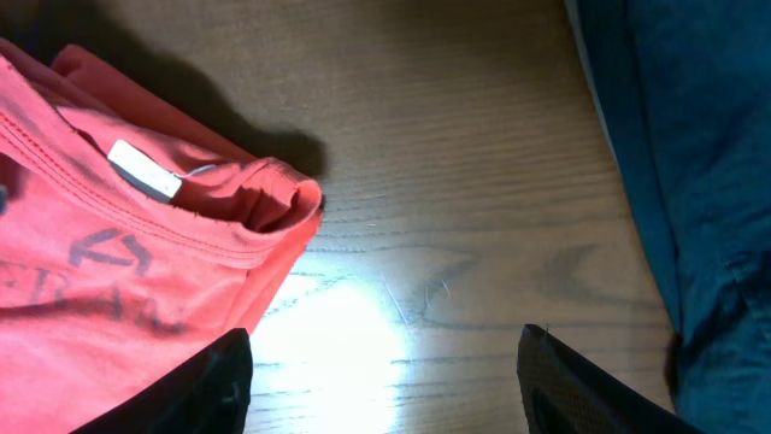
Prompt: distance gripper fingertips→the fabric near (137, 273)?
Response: 19.0 centimeters

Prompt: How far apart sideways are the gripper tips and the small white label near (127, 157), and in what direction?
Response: Left 12.1 centimeters

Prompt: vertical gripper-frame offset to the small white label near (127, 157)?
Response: Up 2.0 centimeters

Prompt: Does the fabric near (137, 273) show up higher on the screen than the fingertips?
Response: Yes

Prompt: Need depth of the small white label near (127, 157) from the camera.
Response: 18.4 centimeters

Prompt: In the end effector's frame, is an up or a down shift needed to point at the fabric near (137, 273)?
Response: Down

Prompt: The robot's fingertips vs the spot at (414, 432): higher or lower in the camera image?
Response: Higher

